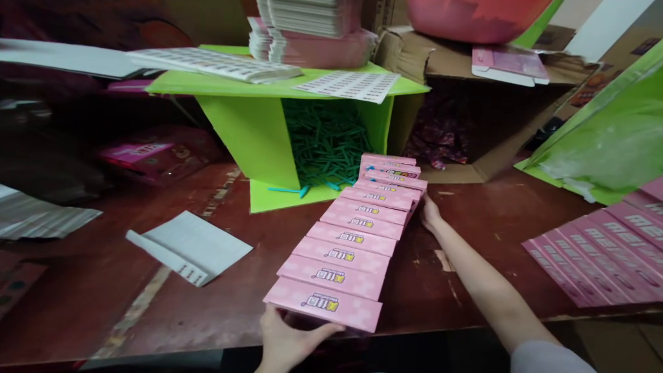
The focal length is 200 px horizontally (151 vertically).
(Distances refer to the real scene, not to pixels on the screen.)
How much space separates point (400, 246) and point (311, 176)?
38.9 cm

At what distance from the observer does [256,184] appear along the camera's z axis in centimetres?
66.7

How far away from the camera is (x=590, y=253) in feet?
0.980

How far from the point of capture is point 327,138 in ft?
2.441

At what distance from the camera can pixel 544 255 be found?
1.253 feet

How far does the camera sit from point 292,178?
59.7cm

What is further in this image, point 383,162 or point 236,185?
point 236,185

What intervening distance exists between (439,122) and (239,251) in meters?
0.838

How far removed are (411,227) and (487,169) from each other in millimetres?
390

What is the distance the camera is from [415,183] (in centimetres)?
39.4

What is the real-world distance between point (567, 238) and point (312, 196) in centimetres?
61.7

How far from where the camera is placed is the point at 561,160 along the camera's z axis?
612mm

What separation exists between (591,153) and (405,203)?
0.748m

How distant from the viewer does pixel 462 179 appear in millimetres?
630

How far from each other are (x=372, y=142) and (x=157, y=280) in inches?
27.97

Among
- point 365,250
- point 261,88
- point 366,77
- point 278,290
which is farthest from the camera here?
point 366,77

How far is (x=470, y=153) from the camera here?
28.11 inches

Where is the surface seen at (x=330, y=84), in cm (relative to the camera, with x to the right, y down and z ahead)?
(0.1, -24.9, 39.8)

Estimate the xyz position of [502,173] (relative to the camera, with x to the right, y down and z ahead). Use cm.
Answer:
(65.1, -6.6, 67.2)

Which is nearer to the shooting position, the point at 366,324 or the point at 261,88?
the point at 366,324

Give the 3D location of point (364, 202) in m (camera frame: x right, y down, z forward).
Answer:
(0.059, 0.038, 0.356)

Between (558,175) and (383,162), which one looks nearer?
(383,162)

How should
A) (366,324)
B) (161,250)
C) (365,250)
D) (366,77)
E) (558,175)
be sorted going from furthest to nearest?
(558,175)
(161,250)
(366,77)
(365,250)
(366,324)
